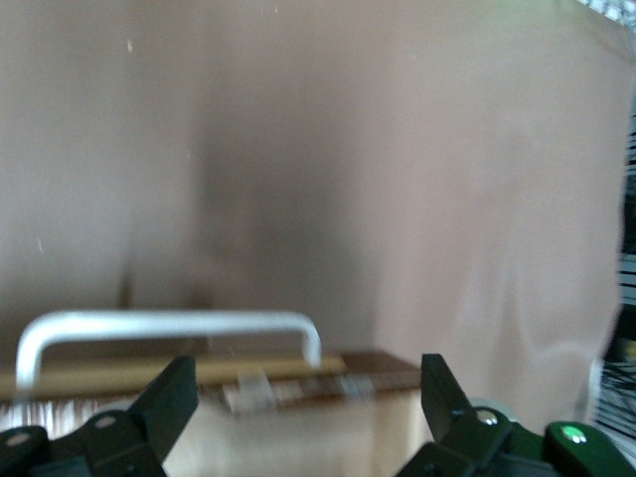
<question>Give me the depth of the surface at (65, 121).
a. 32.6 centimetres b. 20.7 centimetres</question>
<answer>a.</answer>
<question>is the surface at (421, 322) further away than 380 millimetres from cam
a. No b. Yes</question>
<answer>b.</answer>
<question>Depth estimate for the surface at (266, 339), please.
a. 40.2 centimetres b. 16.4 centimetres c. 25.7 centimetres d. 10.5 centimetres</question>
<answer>a.</answer>
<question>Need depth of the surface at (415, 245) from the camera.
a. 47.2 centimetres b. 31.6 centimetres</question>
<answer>a.</answer>
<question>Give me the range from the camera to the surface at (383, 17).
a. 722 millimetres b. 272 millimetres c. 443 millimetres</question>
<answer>c.</answer>
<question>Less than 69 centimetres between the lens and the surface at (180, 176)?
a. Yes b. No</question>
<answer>a.</answer>
